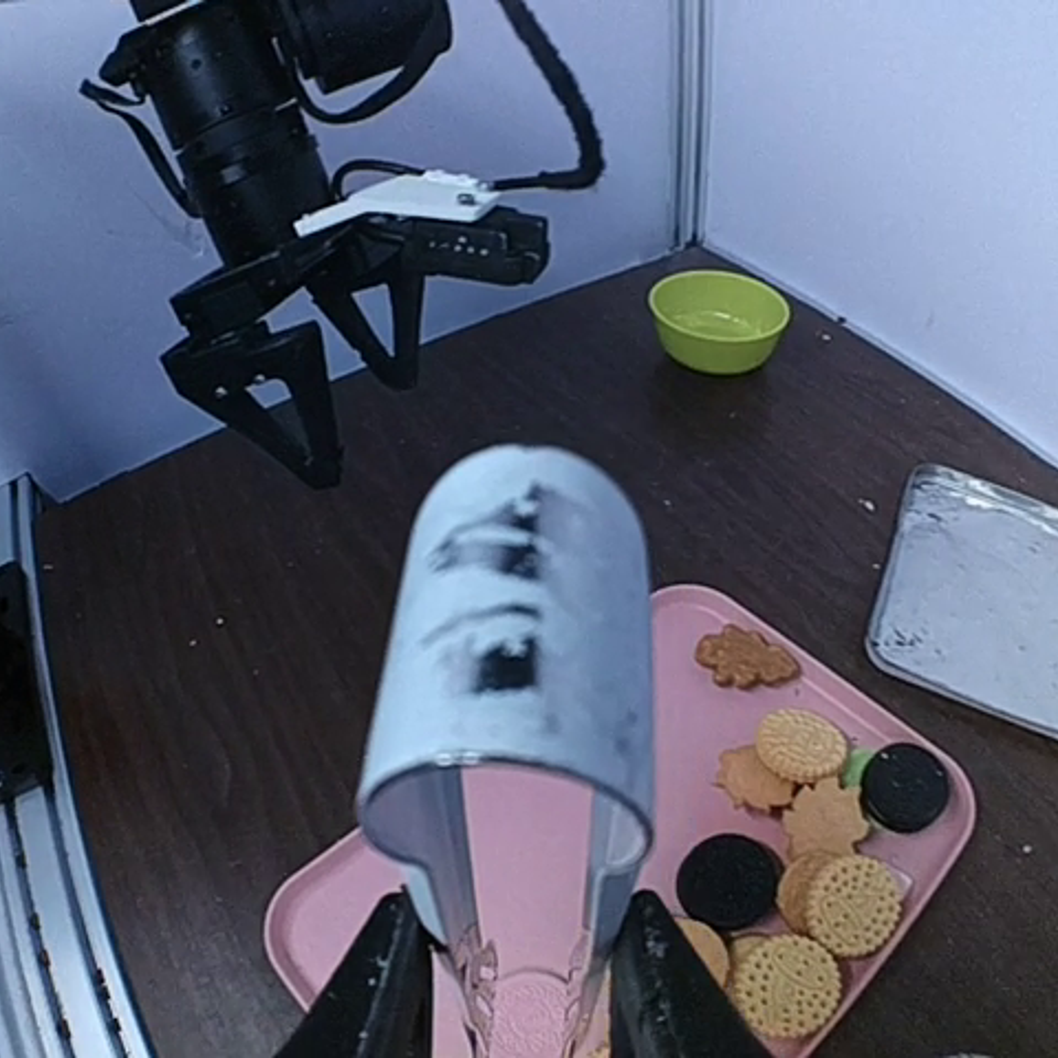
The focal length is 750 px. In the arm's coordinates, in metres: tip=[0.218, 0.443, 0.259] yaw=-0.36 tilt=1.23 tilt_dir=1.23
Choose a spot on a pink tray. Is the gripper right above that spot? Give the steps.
Pink tray: at (318, 909)
Spot straight below the gripper: (521, 923)
Offset right in the picture: about -0.110 m
Offset up in the picture: about 0.074 m
Picture right, in the arm's axes = (cos(yaw), sin(yaw)) = (cos(-0.36), sin(-0.36)) = (0.936, -0.352)
Picture up, in the arm's axes = (-sin(yaw), cos(yaw)) = (0.352, 0.936)
Move = offset right * picture right + offset up * picture up = -0.110 * (0.936, -0.352) + 0.074 * (0.352, 0.936) = (-0.077, 0.108) m
New position = tip + move = (0.218, 0.443) + (-0.077, 0.108) = (0.141, 0.551) m
Distance to move = sqrt((-0.077)^2 + 0.108^2) = 0.133 m
Lined up (within 0.02 m)? 0.133 >= 0.02, so no
